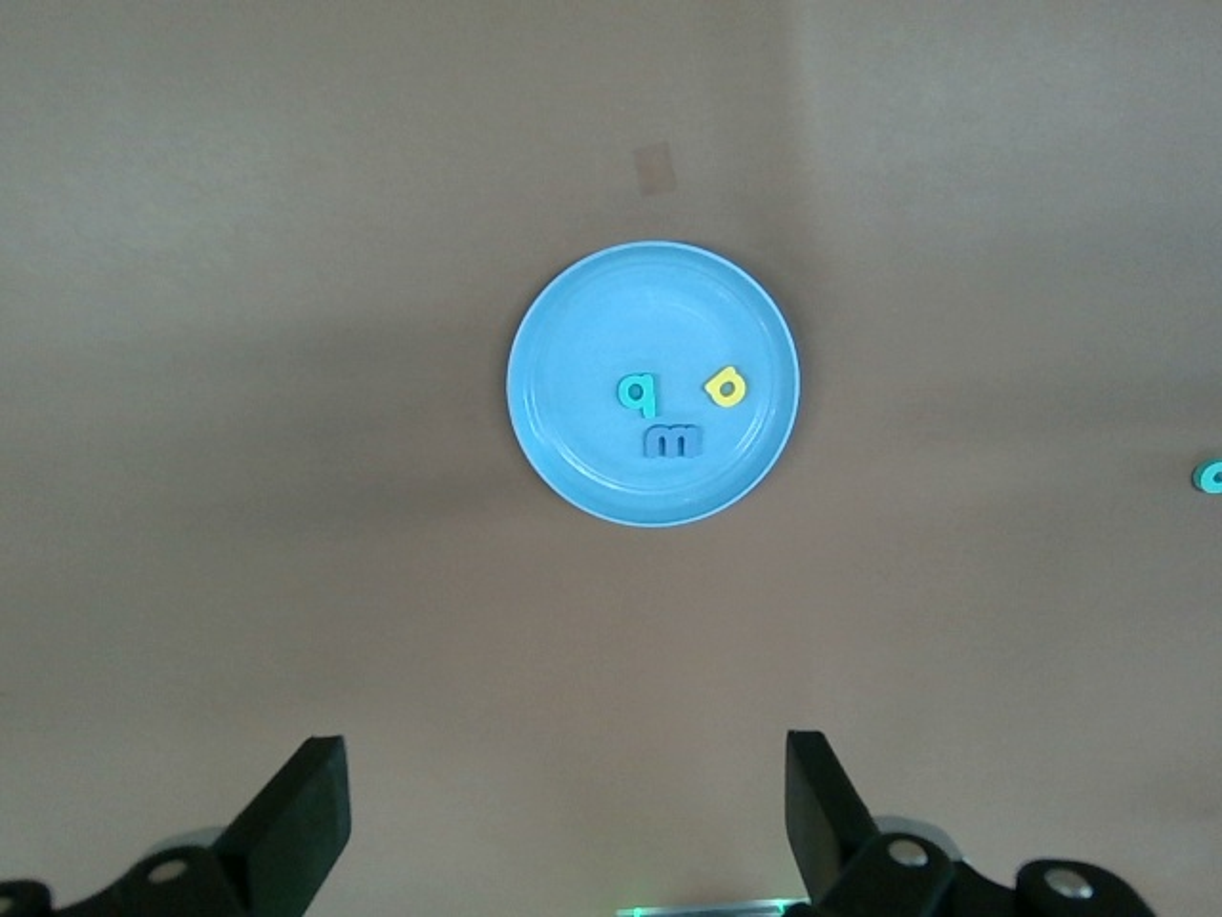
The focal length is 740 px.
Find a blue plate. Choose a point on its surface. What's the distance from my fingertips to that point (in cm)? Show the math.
Where the fingertips would meet: pixel (570, 746), depth ~ 16.4 cm
Blue plate: pixel (655, 358), depth ~ 51.5 cm
Ahead = object depth - fingertip depth = 51.5 - 16.4 = 35.1 cm
Right of the fingertips ~ 3.7 cm
Down from the fingertips ~ -13.8 cm
Straight-line distance = sqrt(ahead**2 + right**2 + down**2) = sqrt(35.1**2 + 3.7**2 + (-13.8)**2) = 37.9 cm
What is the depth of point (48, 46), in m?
0.46
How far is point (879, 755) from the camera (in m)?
0.63
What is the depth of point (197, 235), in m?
0.50
